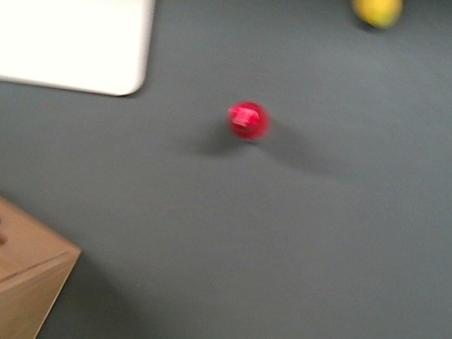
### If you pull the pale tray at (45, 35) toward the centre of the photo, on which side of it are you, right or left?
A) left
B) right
B)

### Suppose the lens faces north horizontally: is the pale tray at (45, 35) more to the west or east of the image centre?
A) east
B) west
B)

